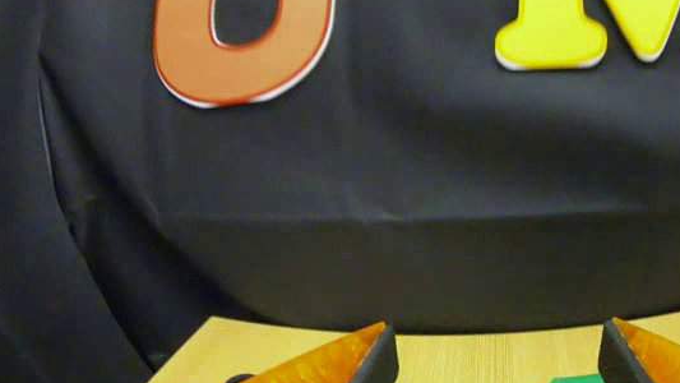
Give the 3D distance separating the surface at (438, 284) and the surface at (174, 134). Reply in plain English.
They're about 14.7in apart.
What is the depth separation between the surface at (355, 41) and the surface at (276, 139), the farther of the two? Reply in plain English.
The surface at (276, 139) sits 2.3in further back.
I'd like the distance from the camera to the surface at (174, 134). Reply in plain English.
It's roughly 19.1in from the lens.
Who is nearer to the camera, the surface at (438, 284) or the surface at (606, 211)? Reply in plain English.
The closer one is the surface at (606, 211).
